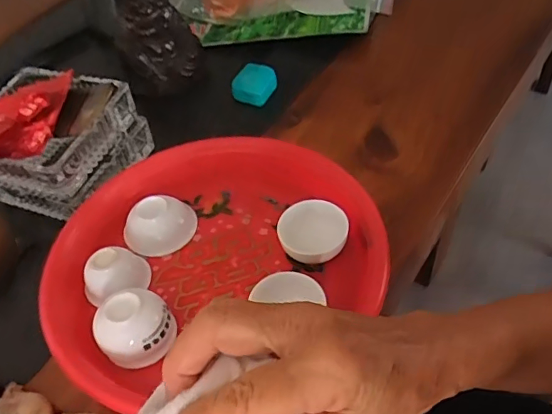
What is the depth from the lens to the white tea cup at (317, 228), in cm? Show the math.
Opposite edges: (275, 229), (349, 229)
True span parallel to the image plane ≈ 5.8 cm
Span in pixels = 349 - 275 = 74 px
Focal length ≈ 500 px
Depth = focal length · true span / span in pixels = 500 · 5.8 / 74 = 39.2 cm
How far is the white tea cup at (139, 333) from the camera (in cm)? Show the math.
Opposite edges: (91, 327), (177, 327)
True span parallel to the image plane ≈ 6.1 cm
Span in pixels = 177 - 91 = 86 px
Depth = focal length · true span / span in pixels = 500 · 6.1 / 86 = 35.5 cm
